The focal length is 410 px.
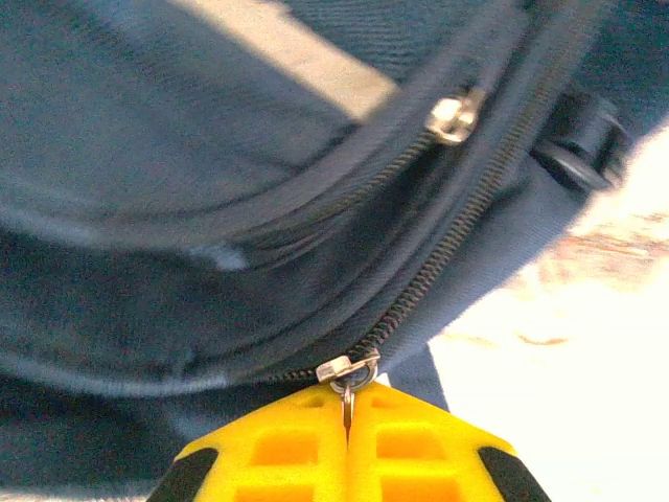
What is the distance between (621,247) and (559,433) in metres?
0.117

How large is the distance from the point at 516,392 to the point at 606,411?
60 mm

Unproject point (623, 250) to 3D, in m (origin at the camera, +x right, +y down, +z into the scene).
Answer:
(0.172, -0.001, 0.246)

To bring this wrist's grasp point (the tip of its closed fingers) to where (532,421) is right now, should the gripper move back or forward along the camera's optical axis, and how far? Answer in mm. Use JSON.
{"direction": "forward", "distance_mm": 119}

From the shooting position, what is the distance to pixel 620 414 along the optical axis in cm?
22.7

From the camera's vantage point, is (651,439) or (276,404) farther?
(651,439)

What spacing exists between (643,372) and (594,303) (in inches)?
2.00

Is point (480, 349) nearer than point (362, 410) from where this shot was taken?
No

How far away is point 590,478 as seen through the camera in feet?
0.708

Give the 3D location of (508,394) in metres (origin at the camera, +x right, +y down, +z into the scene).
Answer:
(0.087, 0.074, 0.210)

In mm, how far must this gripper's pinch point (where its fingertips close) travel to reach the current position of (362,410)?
18

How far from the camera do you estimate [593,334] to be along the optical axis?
0.757 feet

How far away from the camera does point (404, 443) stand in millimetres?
71

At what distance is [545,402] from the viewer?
0.216 metres

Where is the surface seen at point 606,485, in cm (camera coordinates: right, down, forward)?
(14.4, 12.6, 21.8)

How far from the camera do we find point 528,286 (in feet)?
0.731

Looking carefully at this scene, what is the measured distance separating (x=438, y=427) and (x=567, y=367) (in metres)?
0.190

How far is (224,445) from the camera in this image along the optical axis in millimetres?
64

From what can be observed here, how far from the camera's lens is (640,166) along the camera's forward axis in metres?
0.261

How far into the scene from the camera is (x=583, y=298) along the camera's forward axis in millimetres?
233

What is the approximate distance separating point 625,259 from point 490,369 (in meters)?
0.116

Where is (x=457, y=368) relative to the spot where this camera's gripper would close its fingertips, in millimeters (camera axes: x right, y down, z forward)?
(57, 23, 111)

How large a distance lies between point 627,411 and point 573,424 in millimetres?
39
